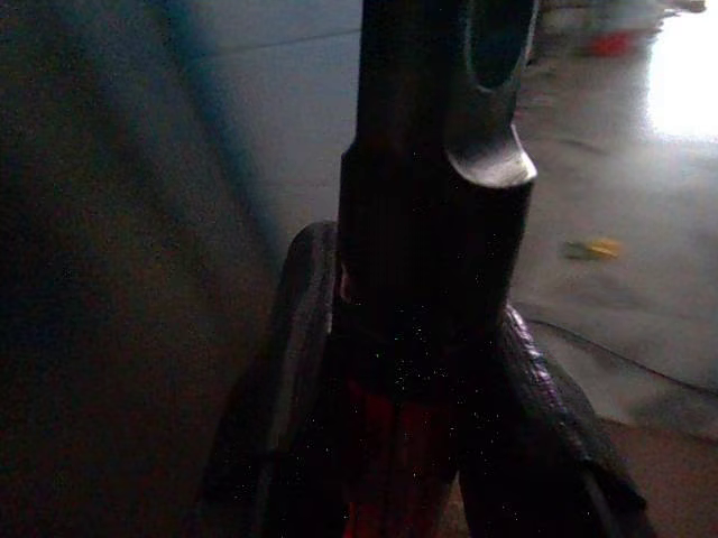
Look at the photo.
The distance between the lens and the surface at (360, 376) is 6.7 cm.
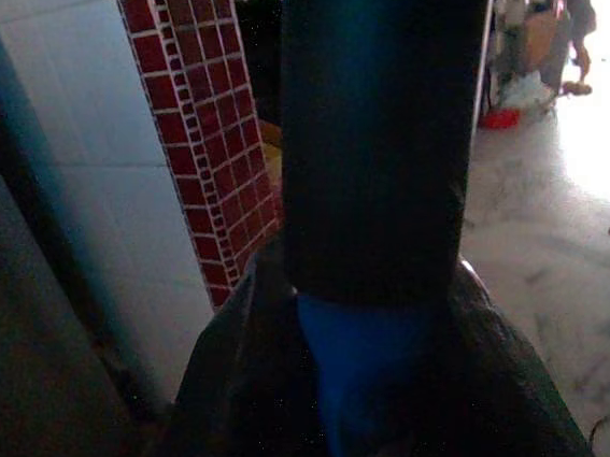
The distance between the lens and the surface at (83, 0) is 56.6 cm.
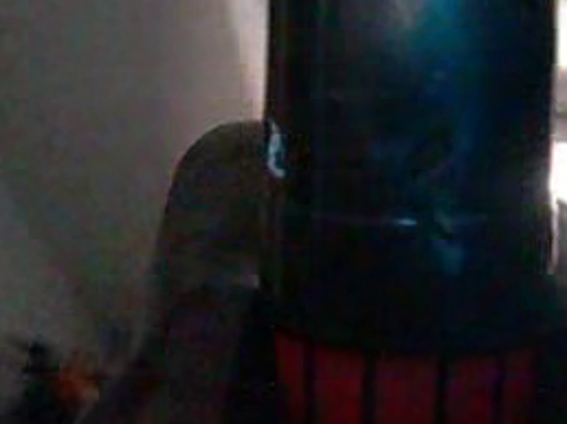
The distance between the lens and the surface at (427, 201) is 6.1 cm.
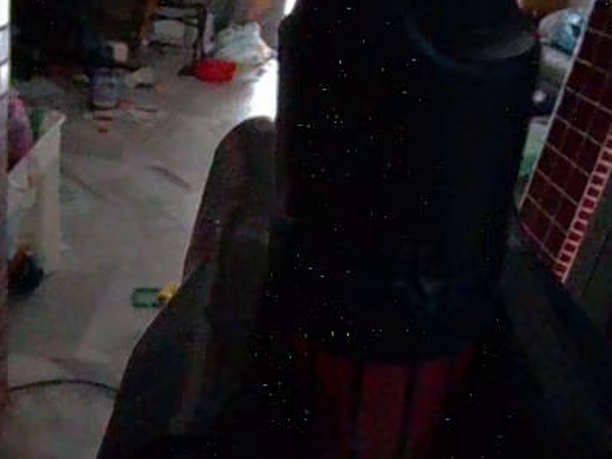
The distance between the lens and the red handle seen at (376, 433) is 6.7 cm.
